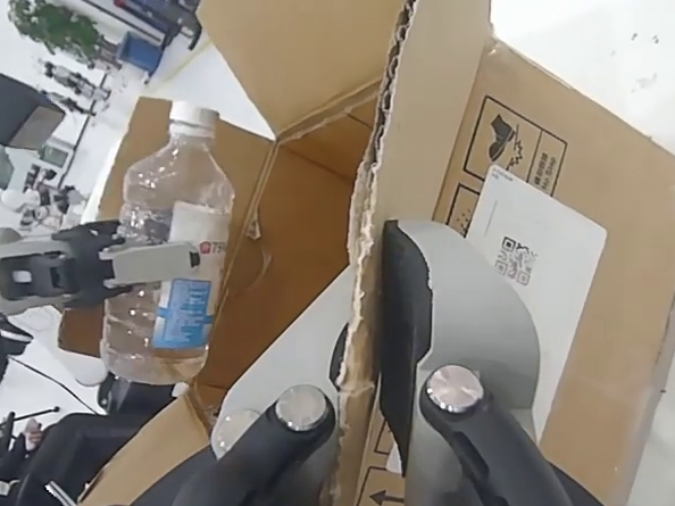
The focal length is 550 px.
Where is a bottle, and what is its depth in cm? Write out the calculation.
Location: (175, 191)
Endpoints: (149, 384), (191, 106)
Span in the image = √((191 − 149)² + (384 − 106)²) = 281 px
Physical span ≈ 18.2 cm
Distance from the camera = focal length × physical span ÷ span in the image = 550 × 18.2 ÷ 281 = 35.6 cm
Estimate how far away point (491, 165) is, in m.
0.201
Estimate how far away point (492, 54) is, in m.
0.194
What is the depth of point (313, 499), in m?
0.089
